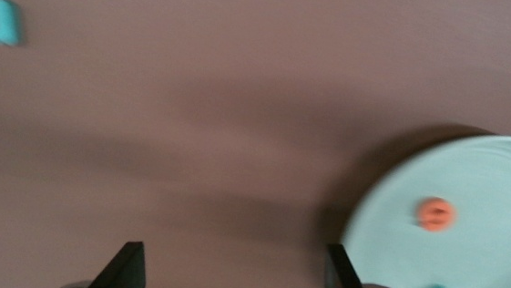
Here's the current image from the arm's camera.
If the gripper shifted slightly right, as seen from its camera, would its distance to the orange letter become smaller or larger? -> smaller
Nudging the orange letter sideways with fingers on its right side in the camera's view: toward the gripper or away from the gripper? -> toward the gripper
